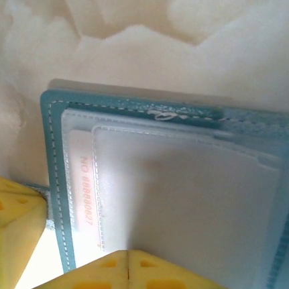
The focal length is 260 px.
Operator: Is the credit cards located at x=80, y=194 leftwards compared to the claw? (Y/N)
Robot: Y
